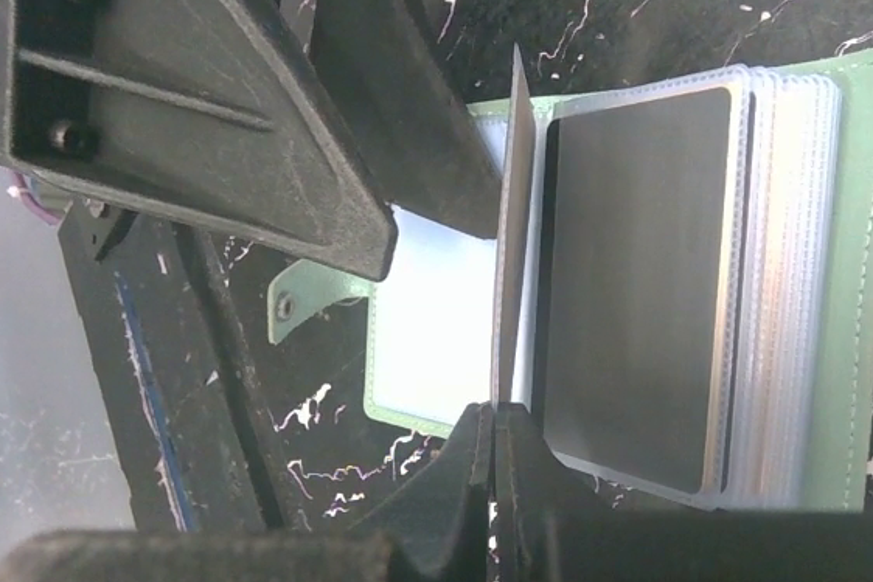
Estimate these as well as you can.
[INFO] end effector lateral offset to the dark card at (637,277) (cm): right 3.3
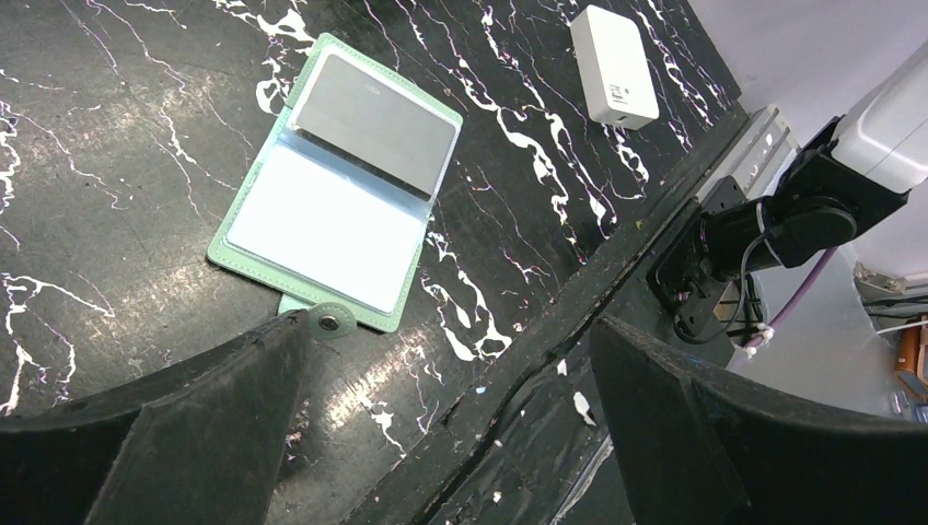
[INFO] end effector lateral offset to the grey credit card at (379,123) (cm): left 4.2
